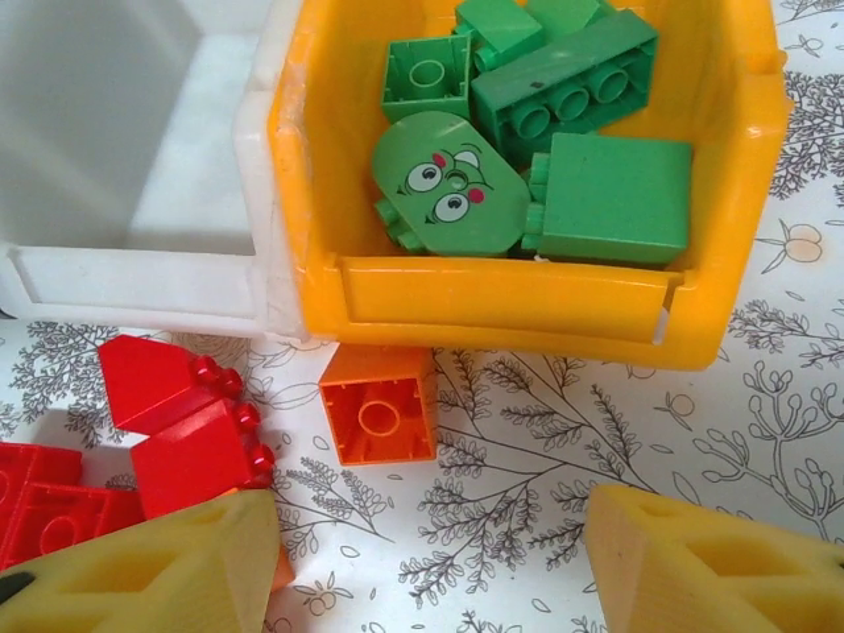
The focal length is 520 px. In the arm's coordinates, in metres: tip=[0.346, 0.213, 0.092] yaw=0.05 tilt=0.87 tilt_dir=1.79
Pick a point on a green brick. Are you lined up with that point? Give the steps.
Green brick: at (611, 203)
Spot straight below the gripper: (478, 524)
Offset right in the image: about 0.046 m
Offset up in the image: about 0.079 m
Image right, in the arm's axes = (cos(yaw), sin(yaw)) = (cos(0.05), sin(0.05)) = (0.999, 0.050)
Image up, in the arm's axes = (-sin(yaw), cos(yaw)) = (-0.050, 0.999)
Move = offset right * image right + offset up * image up = 0.046 * (0.999, 0.050) + 0.079 * (-0.050, 0.999) = (0.042, 0.081) m
Target = tip + move = (0.346, 0.213) + (0.042, 0.081) = (0.388, 0.294) m
Distance to move = sqrt(0.042^2 + 0.081^2) = 0.091 m
Lined up (within 0.02 m)? 0.091 >= 0.02, so no
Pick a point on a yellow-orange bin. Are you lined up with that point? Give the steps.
Yellow-orange bin: at (719, 99)
Spot straight below the gripper: (478, 524)
Offset right in the image: about 0.072 m
Offset up in the image: about 0.093 m
Image right, in the arm's axes = (cos(yaw), sin(yaw)) = (cos(0.05), sin(0.05)) = (0.999, 0.050)
Image up, in the arm's axes = (-sin(yaw), cos(yaw)) = (-0.050, 0.999)
Move = offset right * image right + offset up * image up = 0.072 * (0.999, 0.050) + 0.093 * (-0.050, 0.999) = (0.067, 0.097) m
Target = tip + move = (0.346, 0.213) + (0.067, 0.097) = (0.413, 0.310) m
Distance to move = sqrt(0.067^2 + 0.097^2) = 0.118 m
Lined up (within 0.02 m)? 0.118 >= 0.02, so no
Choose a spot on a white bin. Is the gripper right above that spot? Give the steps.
White bin: at (133, 223)
Spot straight below the gripper: (478, 524)
Offset right in the image: about -0.145 m
Offset up in the image: about 0.125 m
Image right, in the arm's axes = (cos(yaw), sin(yaw)) = (cos(0.05), sin(0.05)) = (0.999, 0.050)
Image up, in the arm's axes = (-sin(yaw), cos(yaw)) = (-0.050, 0.999)
Move = offset right * image right + offset up * image up = -0.145 * (0.999, 0.050) + 0.125 * (-0.050, 0.999) = (-0.151, 0.118) m
Target = tip + move = (0.346, 0.213) + (-0.151, 0.118) = (0.195, 0.331) m
Distance to move = sqrt((-0.151)^2 + 0.118^2) = 0.192 m
Lined up (within 0.02 m)? 0.192 >= 0.02, so no
